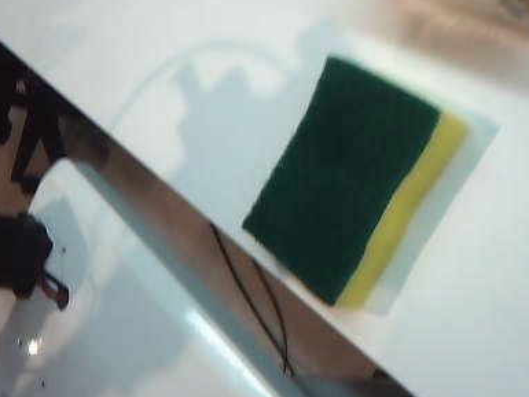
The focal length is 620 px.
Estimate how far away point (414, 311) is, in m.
0.28
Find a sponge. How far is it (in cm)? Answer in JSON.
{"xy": [368, 149], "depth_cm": 28.0}
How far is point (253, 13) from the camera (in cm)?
38.8
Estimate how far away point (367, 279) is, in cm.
28.8
